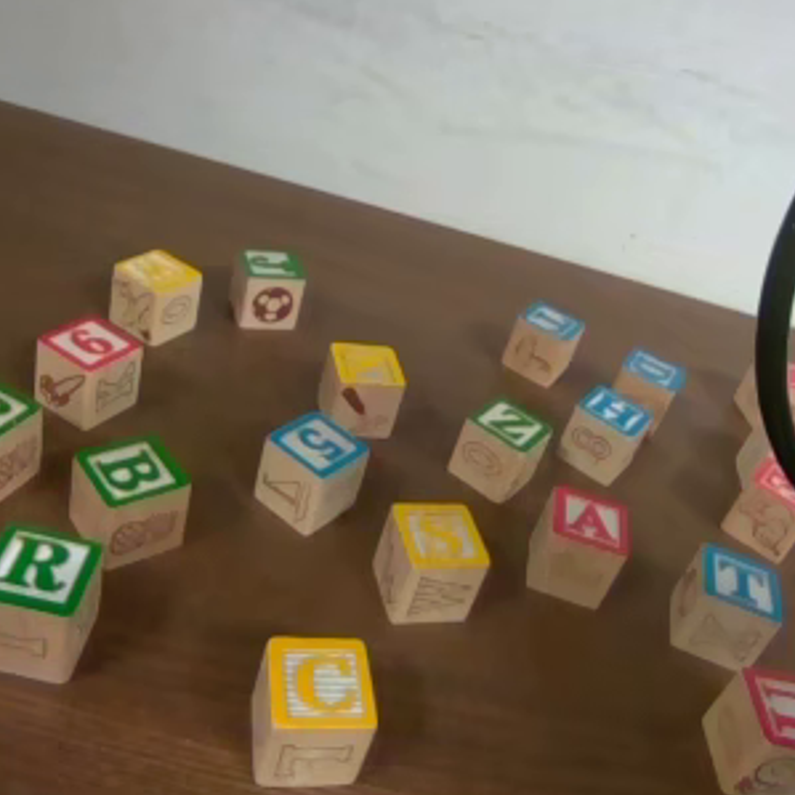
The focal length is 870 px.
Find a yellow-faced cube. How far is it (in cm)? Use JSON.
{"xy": [432, 554], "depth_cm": 29.8}
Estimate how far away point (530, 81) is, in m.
0.554
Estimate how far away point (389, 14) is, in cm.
54.1
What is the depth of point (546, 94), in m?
0.558
